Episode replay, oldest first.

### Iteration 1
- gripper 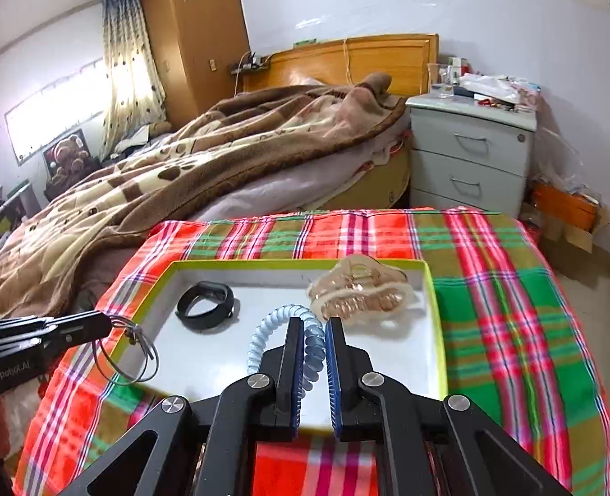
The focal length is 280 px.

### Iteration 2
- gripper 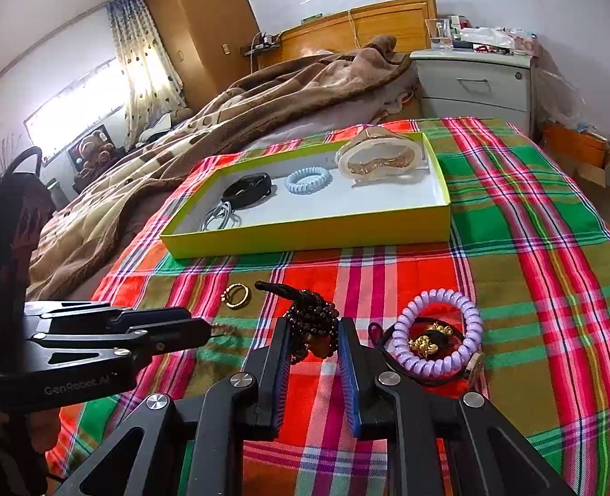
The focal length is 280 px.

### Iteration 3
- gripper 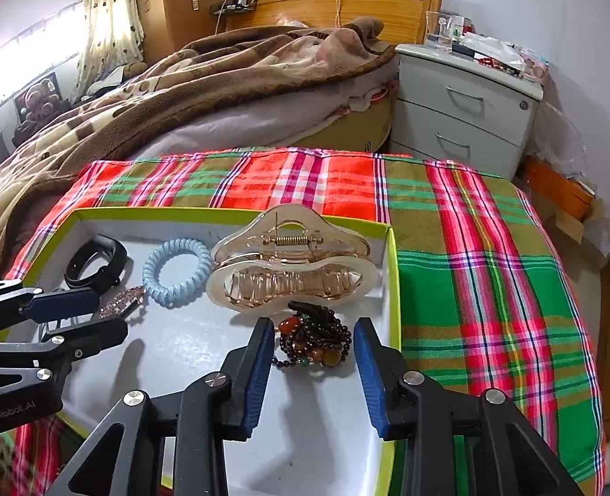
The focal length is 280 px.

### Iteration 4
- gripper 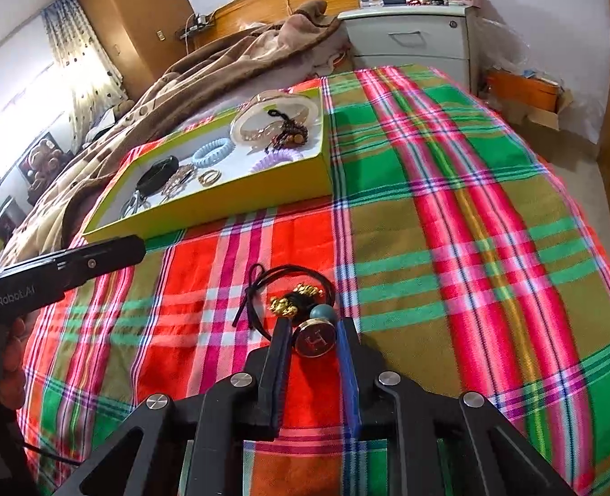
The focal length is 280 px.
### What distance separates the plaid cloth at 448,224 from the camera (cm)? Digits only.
14.5

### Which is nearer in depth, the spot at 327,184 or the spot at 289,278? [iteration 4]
spot at 289,278

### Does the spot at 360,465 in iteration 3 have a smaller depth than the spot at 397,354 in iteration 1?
yes

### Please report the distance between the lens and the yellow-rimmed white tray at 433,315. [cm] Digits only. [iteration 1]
19.4

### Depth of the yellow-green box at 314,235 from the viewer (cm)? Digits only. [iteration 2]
21.4

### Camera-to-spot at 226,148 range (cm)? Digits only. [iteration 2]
59.7

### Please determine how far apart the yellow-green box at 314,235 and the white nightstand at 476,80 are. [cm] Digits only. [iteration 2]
80.1

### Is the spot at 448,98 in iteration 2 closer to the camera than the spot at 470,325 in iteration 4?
no

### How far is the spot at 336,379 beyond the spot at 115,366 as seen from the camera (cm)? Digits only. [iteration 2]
5.1

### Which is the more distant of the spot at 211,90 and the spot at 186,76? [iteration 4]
spot at 186,76

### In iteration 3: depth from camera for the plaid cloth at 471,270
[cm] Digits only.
16.5

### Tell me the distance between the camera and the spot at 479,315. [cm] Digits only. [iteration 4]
10.9

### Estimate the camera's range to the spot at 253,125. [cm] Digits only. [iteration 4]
25.3

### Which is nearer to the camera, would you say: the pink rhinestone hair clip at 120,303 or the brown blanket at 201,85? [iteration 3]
pink rhinestone hair clip

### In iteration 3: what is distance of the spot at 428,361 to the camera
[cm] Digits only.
12.9

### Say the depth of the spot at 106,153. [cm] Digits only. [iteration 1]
177.3

